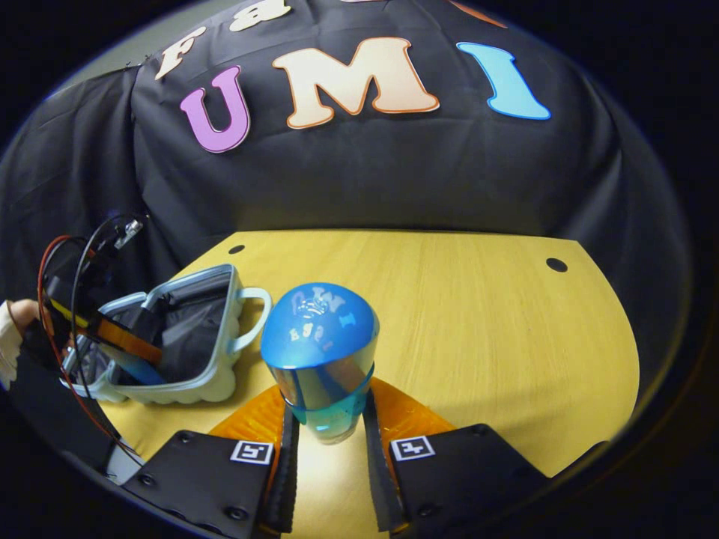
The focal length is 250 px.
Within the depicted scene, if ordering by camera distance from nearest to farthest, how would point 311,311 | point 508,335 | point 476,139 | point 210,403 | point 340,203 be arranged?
point 311,311 < point 210,403 < point 508,335 < point 476,139 < point 340,203

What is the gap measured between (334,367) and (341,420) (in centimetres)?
5.4

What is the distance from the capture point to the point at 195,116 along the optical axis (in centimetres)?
49.1

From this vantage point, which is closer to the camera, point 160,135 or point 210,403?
point 210,403

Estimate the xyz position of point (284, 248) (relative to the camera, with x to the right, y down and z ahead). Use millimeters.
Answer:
(-206, -69, 646)

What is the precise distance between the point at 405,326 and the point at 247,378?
250 millimetres

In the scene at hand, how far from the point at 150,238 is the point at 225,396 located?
103.2cm

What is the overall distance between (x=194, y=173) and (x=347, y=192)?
585 millimetres

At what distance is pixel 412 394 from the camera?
24.6 cm

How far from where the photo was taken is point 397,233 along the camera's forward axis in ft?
2.040

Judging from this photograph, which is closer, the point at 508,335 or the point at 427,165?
the point at 508,335

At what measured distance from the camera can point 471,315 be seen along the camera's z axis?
1.130ft

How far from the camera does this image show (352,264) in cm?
52.2

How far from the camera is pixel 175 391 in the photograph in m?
0.187

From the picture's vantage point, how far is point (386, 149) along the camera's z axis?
1.650 feet

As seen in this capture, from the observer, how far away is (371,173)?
1.811 feet

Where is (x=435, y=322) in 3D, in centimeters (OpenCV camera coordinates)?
(11.8, 8.9, 34.7)

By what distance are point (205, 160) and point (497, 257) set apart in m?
0.914

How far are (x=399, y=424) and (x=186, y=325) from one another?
1.515 ft

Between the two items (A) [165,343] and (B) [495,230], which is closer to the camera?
(A) [165,343]

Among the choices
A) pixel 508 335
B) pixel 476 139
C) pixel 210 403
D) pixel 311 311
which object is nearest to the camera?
pixel 311 311

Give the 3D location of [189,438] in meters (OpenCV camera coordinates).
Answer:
(-0.058, 0.069, 0.048)

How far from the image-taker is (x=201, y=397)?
8.53 inches
